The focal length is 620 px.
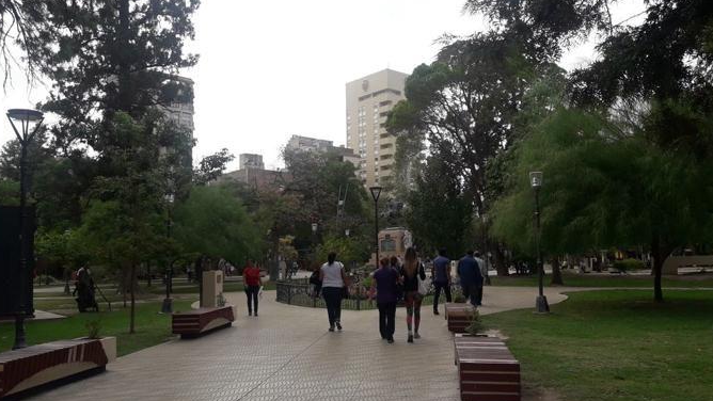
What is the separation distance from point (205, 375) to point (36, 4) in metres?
8.08

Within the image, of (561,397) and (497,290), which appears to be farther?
(497,290)

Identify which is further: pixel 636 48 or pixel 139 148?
pixel 139 148

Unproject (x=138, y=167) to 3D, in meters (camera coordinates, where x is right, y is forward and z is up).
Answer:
(-8.27, 23.58, 1.23)

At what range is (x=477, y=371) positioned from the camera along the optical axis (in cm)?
645

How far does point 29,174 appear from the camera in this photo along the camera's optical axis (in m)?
32.7

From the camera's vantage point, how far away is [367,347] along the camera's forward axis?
11.3 m

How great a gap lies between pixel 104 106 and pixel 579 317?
22.5 meters

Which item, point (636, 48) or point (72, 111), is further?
point (72, 111)

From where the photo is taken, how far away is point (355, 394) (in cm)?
738

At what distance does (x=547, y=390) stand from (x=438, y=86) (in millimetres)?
35519

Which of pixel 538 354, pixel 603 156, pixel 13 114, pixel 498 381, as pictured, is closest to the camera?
pixel 498 381

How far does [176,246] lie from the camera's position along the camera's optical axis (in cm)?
1547

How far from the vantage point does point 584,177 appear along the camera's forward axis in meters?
17.8

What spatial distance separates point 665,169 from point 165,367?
13422 mm

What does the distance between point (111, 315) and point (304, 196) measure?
1422 inches

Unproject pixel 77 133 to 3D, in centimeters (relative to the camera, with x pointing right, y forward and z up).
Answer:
(-1250, 2787, 299)

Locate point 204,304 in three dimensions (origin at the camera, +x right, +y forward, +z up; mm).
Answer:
(-4691, 19217, -3210)

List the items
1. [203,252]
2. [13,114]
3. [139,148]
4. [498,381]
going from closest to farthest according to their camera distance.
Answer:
[498,381]
[13,114]
[139,148]
[203,252]

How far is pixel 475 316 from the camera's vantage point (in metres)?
9.64

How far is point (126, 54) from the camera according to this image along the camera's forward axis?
27121mm

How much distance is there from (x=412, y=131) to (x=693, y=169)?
95.6 feet

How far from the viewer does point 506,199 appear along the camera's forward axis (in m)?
23.0
